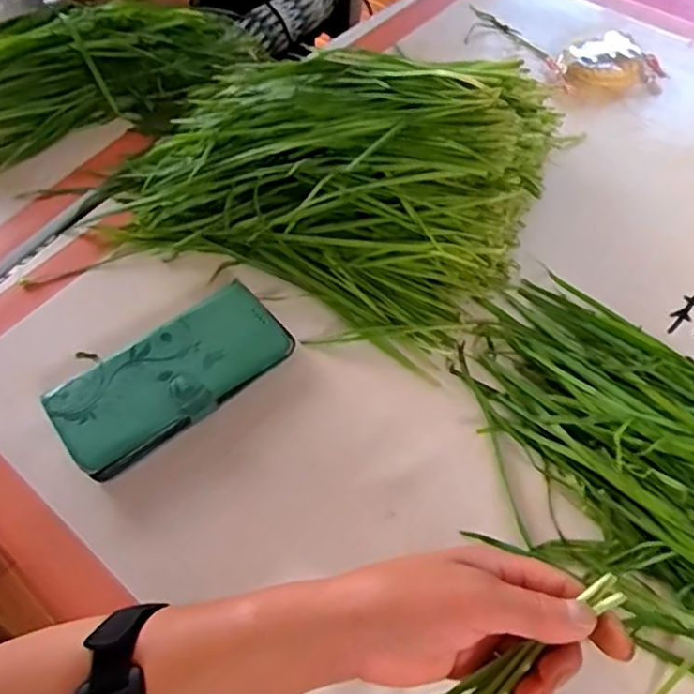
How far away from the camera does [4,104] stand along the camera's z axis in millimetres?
568

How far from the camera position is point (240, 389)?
0.457 m

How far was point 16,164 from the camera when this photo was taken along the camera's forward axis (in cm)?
58.9

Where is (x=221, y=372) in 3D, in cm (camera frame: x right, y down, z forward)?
(-8.6, 1.8, 45.5)

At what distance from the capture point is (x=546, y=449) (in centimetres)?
42.6

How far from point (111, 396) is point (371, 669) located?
0.803ft

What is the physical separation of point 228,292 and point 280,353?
0.063m

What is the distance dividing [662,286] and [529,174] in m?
0.134

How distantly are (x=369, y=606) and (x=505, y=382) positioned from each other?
0.206 m

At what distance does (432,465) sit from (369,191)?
0.195 metres

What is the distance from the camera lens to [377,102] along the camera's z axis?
0.468m

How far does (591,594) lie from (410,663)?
91 millimetres

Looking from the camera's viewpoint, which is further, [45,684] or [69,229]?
[69,229]

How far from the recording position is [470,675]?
326 mm

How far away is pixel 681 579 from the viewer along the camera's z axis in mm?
381

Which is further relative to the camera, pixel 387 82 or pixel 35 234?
pixel 35 234

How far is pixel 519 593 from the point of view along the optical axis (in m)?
0.302

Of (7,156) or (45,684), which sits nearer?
(45,684)

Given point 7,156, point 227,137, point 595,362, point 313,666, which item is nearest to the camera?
point 313,666

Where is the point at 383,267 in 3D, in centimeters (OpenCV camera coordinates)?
(2.6, -5.7, 47.4)

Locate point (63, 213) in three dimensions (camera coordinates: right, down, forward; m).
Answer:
(-0.241, -0.114, 0.559)

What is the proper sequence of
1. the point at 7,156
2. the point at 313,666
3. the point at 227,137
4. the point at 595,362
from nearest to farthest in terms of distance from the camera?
the point at 313,666 → the point at 595,362 → the point at 227,137 → the point at 7,156

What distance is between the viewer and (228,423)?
0.445m
